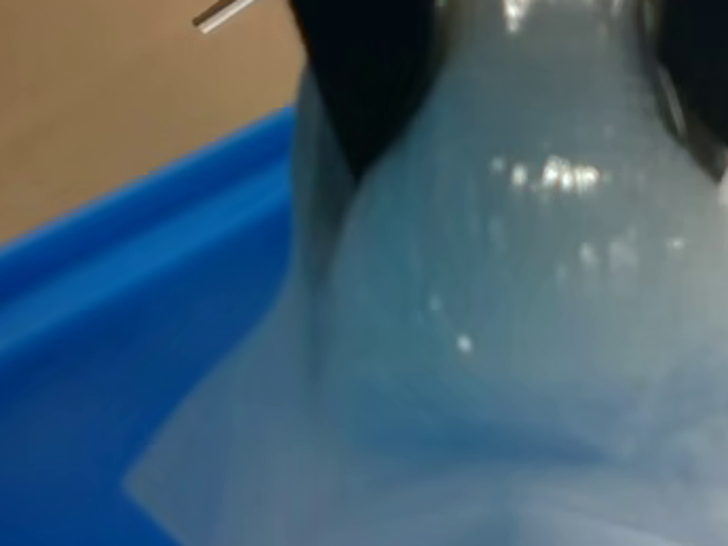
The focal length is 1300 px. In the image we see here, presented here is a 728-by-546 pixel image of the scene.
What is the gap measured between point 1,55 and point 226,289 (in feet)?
0.739

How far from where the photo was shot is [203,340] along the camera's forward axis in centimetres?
21.5

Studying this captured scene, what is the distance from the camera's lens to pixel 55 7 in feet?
1.373

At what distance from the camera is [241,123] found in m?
0.384

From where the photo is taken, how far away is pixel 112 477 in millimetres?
224

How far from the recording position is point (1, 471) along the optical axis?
0.668 feet

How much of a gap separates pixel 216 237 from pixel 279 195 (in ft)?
0.041

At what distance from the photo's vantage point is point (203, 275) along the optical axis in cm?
20.5

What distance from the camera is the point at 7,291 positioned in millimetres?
194

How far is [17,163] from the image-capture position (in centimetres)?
38.1

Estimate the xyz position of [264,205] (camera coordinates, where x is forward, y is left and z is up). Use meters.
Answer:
(0.205, 0.015, 0.011)

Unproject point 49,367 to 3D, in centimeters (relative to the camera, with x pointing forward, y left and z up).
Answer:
(19.7, 4.6, -1.4)

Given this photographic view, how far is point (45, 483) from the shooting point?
213 mm

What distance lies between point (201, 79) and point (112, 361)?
206 millimetres

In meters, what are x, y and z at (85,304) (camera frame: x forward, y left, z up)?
(0.195, 0.040, -0.005)
